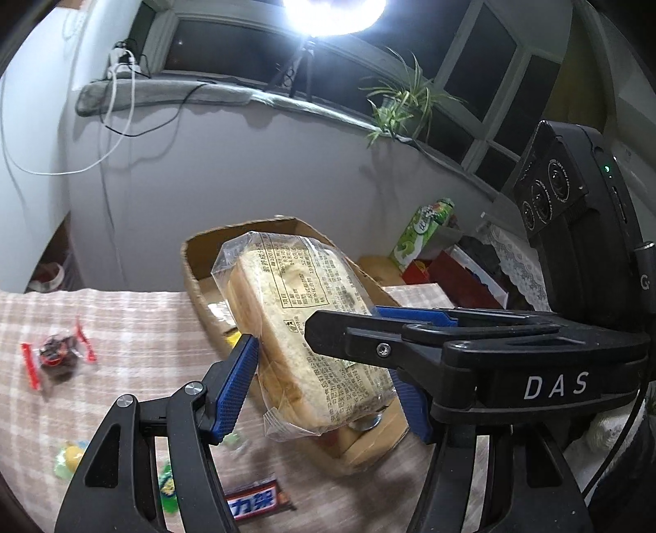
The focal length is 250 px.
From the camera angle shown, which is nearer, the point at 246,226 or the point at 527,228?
the point at 527,228

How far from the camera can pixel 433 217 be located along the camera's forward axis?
0.792 m

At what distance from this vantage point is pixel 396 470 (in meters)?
0.178

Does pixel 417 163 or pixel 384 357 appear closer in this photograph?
pixel 384 357

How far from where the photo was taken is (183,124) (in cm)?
41.1

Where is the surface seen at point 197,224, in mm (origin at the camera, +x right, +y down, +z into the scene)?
(-328, -124, 590)

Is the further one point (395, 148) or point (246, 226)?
point (395, 148)

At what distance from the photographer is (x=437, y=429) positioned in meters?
0.060

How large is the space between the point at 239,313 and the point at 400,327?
79 mm

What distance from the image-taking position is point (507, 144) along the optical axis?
143.7cm

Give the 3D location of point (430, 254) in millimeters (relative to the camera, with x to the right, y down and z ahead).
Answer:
(393, -67, 864)

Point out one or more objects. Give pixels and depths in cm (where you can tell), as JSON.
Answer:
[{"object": "checked tablecloth", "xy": [135, 323], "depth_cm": 19.6}, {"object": "chocolate bar", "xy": [254, 500]}, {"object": "green packet", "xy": [168, 488]}, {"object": "green carton", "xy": [422, 233], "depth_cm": 83.5}, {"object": "open cardboard box", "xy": [197, 262], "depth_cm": 24.9}, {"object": "yellow jelly cup", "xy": [68, 456]}]

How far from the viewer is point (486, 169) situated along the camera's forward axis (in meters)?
1.678

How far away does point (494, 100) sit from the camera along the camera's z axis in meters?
1.309

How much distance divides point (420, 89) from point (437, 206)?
16.16 inches

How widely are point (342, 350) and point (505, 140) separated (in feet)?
7.490

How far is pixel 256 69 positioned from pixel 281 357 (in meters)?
1.337

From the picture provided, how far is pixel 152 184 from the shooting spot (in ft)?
1.536
